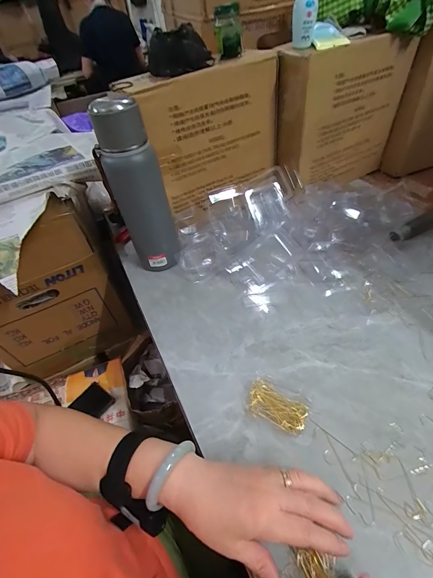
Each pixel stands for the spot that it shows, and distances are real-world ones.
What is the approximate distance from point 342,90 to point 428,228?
0.31 m

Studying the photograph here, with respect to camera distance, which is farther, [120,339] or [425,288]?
[120,339]

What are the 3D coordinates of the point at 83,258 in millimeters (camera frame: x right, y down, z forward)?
(-295, -66, 639)

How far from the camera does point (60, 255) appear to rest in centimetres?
60.2

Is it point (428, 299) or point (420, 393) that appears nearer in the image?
point (420, 393)

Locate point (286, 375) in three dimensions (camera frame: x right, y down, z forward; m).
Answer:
(0.096, 0.117, 0.386)

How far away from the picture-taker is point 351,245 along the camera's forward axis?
1.785ft

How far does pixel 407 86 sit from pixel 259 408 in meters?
0.73

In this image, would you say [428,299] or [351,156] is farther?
[351,156]

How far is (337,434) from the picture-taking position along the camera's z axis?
1.068 feet

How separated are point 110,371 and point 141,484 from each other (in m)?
0.49

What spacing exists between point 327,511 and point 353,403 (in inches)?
5.10

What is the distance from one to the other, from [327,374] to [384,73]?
0.60 m

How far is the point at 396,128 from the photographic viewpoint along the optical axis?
684mm

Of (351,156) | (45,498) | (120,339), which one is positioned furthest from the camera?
(120,339)

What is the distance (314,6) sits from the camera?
18.87 inches

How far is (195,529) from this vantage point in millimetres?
247

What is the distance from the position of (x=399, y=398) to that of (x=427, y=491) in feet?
0.31

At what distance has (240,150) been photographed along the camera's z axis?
0.58 m

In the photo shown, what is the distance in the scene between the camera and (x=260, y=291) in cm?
49.8

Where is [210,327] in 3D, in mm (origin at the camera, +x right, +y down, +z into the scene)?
(-9, 62, 458)

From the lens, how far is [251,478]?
26.4 cm

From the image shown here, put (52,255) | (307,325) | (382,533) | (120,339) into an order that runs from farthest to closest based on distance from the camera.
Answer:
(120,339) > (52,255) > (307,325) > (382,533)
